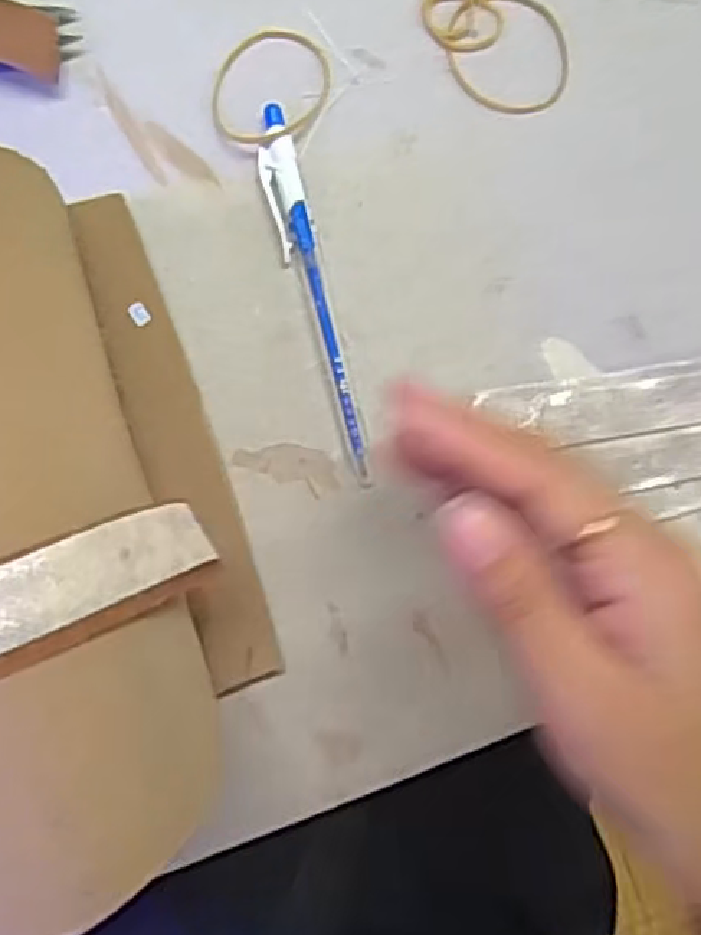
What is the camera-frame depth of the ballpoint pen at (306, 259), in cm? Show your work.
Opposite edges: (268, 101), (359, 478)
Real span across the line of sight ≈ 13.9 cm
Span in the image = √((359 - 268)² + (478 - 101)²) = 388 px
Focal length ≈ 980 px
Distance = focal length × real span / span in the image = 980 × 13.9 / 388 = 35.1 cm
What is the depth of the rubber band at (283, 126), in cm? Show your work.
Opposite edges: (212, 88), (332, 88)
Real span across the line of sight ≈ 4.4 cm
Span in the image = 332 - 212 = 120 px
Distance = focal length × real span / span in the image = 980 × 4.4 / 120 = 35.9 cm
